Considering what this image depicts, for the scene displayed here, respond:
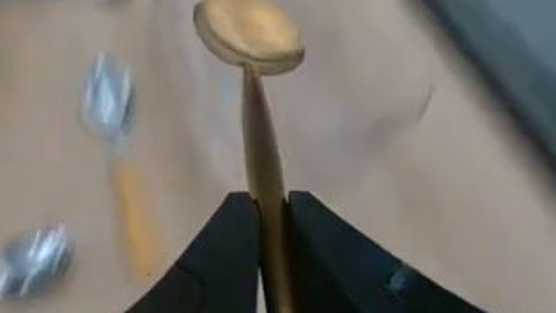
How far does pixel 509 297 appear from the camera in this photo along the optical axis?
491mm

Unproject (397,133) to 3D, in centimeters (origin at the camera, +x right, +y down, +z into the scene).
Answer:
(11.0, -2.3, 55.5)

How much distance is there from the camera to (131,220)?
1.415 ft

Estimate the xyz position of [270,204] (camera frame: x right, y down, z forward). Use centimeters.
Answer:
(-0.2, 0.8, 10.5)

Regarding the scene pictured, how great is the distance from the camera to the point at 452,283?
48.5cm

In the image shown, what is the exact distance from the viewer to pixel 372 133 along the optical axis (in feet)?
1.794

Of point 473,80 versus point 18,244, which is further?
point 473,80

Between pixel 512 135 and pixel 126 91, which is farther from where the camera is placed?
pixel 512 135

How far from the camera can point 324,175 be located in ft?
1.663

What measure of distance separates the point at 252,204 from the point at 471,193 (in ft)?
1.556

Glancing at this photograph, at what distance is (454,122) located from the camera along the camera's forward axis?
58.1 cm

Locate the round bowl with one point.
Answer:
(250,29)

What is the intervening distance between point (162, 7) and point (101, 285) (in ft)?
0.946

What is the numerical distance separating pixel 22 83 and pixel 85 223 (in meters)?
0.144

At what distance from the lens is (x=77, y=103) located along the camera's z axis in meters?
0.477

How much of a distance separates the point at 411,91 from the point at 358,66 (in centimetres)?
5.8

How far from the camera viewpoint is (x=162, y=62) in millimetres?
525

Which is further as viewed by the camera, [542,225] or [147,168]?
[542,225]
